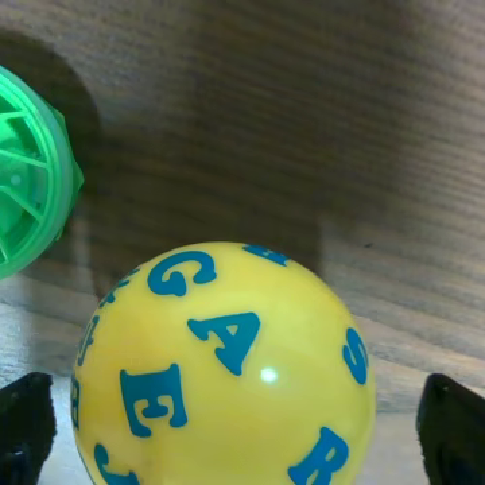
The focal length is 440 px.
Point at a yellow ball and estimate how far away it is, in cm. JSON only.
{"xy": [224, 385], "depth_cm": 7.1}
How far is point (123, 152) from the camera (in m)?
0.119
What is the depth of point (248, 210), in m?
0.127
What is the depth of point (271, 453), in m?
0.070
